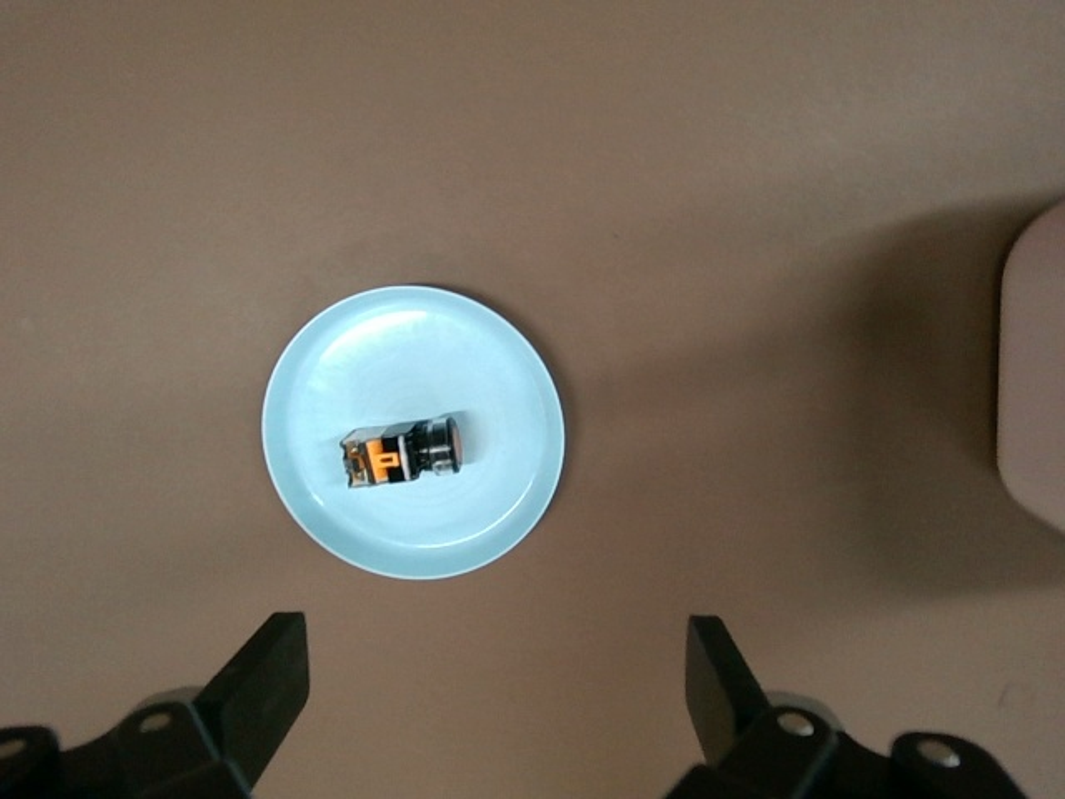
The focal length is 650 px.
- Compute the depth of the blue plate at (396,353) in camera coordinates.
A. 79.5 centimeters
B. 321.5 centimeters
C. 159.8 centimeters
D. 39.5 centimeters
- D
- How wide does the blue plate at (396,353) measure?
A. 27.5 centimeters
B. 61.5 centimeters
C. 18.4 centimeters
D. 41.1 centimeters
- C
